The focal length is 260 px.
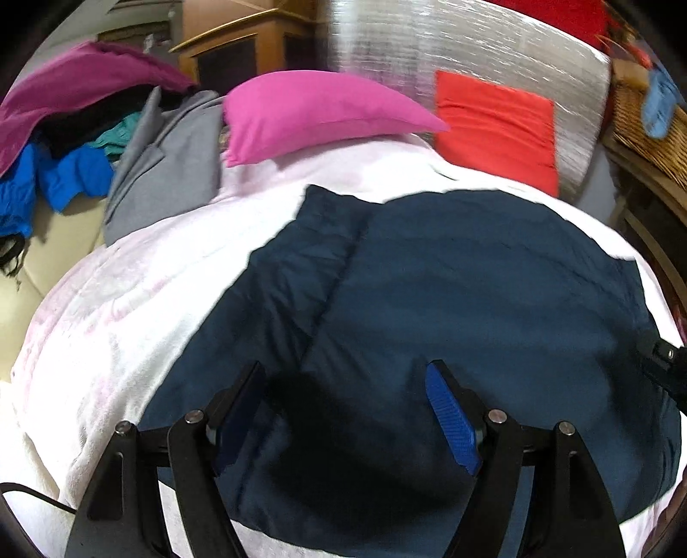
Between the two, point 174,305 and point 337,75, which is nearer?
point 174,305

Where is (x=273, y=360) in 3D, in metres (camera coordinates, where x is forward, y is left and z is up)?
(0.137, 0.039, -0.036)

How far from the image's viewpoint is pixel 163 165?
15.25 inches

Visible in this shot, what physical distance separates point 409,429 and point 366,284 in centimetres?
9.9

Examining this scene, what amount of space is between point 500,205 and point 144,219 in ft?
1.782

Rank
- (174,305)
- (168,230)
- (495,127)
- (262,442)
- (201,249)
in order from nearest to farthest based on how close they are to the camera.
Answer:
(262,442) < (174,305) < (201,249) < (168,230) < (495,127)

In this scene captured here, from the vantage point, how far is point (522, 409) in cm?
10.4

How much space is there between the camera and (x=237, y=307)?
163 millimetres

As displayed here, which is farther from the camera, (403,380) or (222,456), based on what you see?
(403,380)

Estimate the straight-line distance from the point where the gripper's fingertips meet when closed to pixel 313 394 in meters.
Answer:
0.022

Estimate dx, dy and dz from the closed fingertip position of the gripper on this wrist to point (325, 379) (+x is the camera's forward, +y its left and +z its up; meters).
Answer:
(0.000, 0.009, -0.009)

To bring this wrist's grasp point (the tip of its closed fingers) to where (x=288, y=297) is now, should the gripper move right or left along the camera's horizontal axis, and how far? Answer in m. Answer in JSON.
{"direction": "left", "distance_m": 0.036}

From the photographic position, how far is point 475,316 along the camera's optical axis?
14.6 cm

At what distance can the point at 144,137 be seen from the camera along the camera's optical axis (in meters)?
0.364

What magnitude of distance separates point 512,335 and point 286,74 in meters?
0.544

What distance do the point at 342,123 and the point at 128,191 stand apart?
429 mm

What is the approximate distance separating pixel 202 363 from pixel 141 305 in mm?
183

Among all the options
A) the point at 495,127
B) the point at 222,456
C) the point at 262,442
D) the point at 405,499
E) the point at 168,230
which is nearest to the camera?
the point at 222,456

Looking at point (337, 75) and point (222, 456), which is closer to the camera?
point (222, 456)

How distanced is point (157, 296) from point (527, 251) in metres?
0.367

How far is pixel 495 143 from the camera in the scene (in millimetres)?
532

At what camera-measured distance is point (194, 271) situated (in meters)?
0.263

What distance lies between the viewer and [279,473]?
3.85 inches

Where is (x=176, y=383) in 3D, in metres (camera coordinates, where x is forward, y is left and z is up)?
(0.123, 0.096, -0.051)

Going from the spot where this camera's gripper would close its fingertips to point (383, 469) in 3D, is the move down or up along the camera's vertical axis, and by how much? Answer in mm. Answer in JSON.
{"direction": "down", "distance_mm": 43}

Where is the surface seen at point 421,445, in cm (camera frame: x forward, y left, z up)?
(10.4, -3.6, -7.0)

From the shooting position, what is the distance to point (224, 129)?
43.6cm
